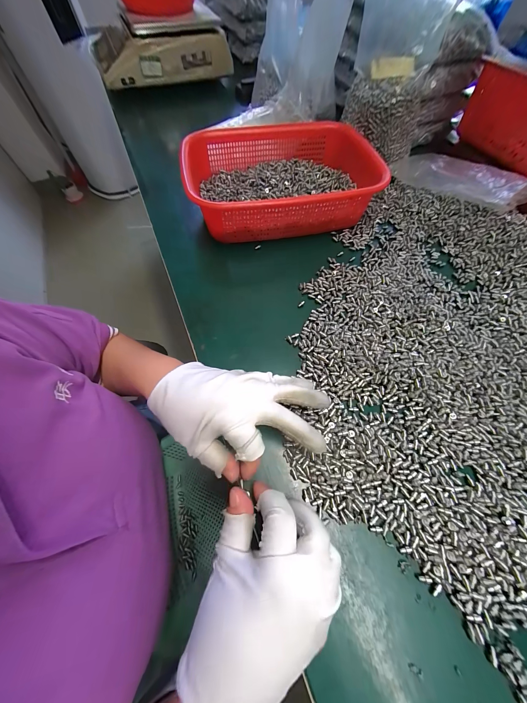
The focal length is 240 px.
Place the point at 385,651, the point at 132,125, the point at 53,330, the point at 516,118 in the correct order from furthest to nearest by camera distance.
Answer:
the point at 132,125, the point at 516,118, the point at 53,330, the point at 385,651

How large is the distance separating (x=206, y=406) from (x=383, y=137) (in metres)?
0.527

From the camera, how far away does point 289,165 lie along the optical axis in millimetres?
419

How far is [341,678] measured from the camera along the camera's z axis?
6.41 inches

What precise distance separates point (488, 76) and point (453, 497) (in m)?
0.664

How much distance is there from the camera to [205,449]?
206 millimetres

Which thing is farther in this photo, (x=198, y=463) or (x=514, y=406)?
(x=198, y=463)

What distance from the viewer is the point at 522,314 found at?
29.5 centimetres

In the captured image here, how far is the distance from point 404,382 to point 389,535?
143mm

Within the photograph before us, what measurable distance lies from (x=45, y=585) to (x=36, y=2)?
273.0 centimetres

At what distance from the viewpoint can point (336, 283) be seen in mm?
327

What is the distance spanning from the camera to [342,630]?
0.175 meters

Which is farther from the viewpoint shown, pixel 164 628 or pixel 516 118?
pixel 516 118

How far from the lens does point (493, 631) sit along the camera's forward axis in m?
0.174

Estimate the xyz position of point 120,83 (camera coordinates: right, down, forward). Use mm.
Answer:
(-385, -722, 635)

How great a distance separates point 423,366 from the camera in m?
0.261

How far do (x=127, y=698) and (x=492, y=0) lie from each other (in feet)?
9.992

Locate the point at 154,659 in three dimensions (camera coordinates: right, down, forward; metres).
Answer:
(-0.114, 0.323, 0.247)

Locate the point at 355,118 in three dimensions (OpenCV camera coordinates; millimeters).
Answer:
(157, -397, 402)

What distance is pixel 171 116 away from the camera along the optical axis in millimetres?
670

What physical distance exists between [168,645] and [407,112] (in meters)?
0.782

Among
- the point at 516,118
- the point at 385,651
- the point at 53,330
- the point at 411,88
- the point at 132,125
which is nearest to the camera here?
the point at 385,651
